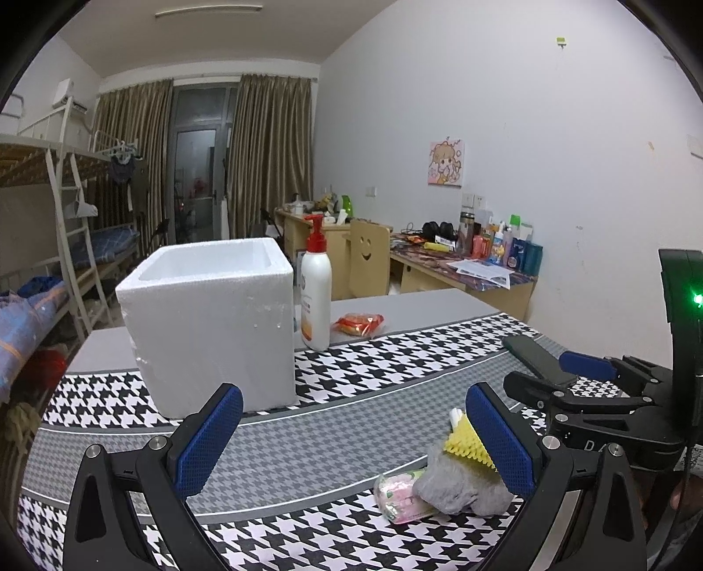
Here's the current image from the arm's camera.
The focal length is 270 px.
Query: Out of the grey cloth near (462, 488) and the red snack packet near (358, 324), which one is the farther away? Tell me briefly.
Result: The red snack packet, it's more distant.
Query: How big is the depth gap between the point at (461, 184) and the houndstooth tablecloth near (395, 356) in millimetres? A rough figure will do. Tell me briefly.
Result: The point at (461, 184) is 986 millimetres farther back.
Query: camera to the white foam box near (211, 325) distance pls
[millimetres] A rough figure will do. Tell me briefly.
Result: About 220 millimetres from the camera.
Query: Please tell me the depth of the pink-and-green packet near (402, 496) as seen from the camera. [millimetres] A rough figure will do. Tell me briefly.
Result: Looks like 176 millimetres.
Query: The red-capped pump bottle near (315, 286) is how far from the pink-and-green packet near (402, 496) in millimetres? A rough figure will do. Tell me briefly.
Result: I'd say 277 millimetres.
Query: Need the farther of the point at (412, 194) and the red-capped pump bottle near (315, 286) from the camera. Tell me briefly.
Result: It would be the point at (412, 194).
